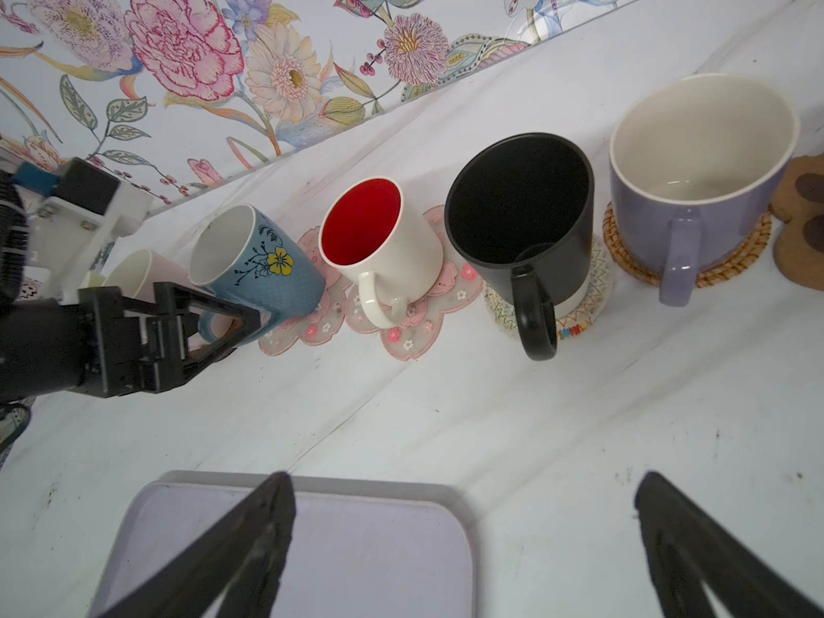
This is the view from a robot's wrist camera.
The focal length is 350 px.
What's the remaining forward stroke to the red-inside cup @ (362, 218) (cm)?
Approximately 25.6 cm

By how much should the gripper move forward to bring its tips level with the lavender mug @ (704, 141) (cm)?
Approximately 18.4 cm

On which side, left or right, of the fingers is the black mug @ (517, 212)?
Right

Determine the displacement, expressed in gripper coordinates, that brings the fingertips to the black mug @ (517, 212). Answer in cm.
Right: 4.5 cm / up: 2.1 cm / forward: 19.7 cm

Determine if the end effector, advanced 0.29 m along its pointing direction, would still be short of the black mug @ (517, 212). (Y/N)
N

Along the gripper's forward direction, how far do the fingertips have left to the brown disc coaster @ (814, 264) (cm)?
Approximately 13.8 cm

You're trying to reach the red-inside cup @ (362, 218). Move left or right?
Left

